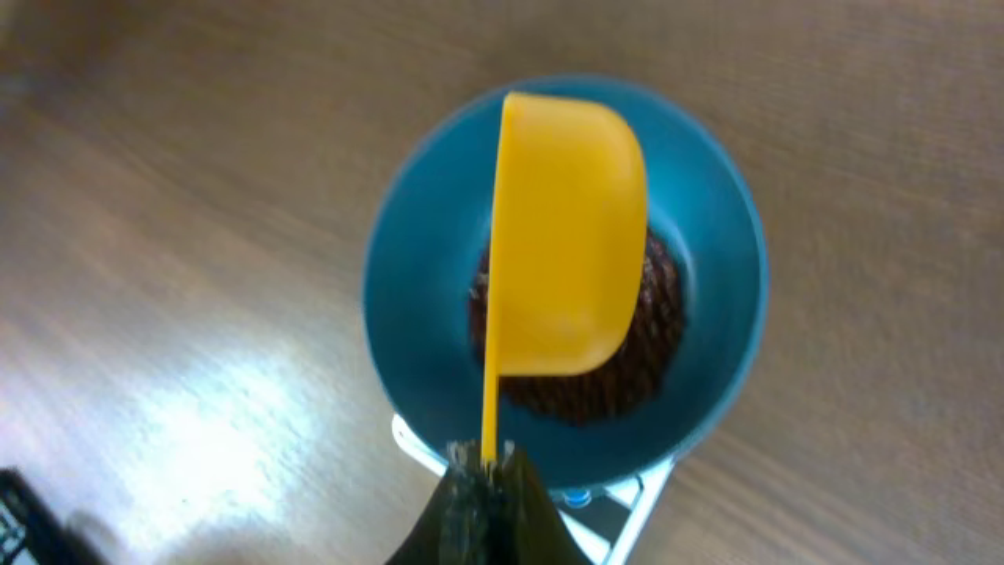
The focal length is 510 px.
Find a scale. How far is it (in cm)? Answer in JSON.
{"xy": [604, 518], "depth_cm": 26.0}
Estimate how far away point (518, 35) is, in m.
0.347
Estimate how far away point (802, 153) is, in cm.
26.9
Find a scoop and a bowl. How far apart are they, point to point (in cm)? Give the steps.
Scoop: at (567, 259), depth ≈ 10.4 cm
Bowl: at (433, 222), depth ≈ 26.3 cm
Gap in the image plane ≈ 5.4 cm
Depth gap = 26.3 - 10.4 = 15.9 cm
Distance = √(gap in the image plane² + depth gap²) = √(5.4² + 15.9²) = 16.8 cm
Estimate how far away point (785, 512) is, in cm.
24.7
